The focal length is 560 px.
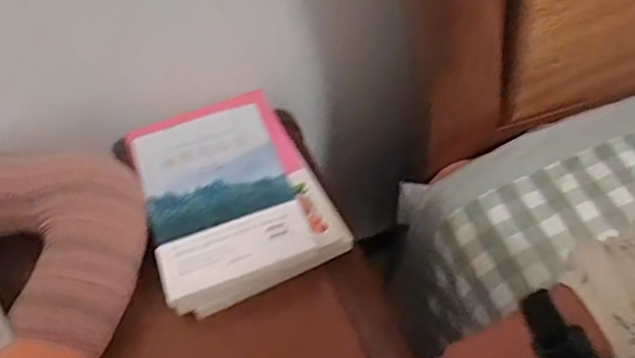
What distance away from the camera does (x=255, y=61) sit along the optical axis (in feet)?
2.381

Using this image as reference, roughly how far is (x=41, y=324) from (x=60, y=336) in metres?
0.019

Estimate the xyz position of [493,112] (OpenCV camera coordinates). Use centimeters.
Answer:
(20.7, -7.8, 65.1)

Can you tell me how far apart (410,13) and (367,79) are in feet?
0.388

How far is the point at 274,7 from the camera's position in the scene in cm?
67.5

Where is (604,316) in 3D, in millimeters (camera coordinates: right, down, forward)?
(189, 91, 366)

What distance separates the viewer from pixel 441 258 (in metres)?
0.638

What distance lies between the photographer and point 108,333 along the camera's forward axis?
49.3 cm

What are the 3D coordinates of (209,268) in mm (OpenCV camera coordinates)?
(-101, 83, 518)

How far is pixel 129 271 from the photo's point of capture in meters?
0.513

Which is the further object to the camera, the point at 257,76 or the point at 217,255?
the point at 257,76

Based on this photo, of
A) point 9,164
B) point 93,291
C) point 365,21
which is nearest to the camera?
point 93,291

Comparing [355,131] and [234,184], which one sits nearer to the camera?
[234,184]

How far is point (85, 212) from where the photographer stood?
1.735 feet

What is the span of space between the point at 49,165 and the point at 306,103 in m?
0.334

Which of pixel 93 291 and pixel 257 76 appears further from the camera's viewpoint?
pixel 257 76

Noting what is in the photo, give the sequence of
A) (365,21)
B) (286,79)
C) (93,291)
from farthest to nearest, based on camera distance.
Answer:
(286,79) → (365,21) → (93,291)

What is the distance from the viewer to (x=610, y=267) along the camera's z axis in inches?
14.84

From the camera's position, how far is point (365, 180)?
789 mm

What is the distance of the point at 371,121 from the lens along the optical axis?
744 millimetres

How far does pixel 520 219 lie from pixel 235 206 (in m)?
0.299

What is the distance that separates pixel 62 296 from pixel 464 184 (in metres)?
0.438

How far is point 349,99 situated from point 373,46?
0.091 m
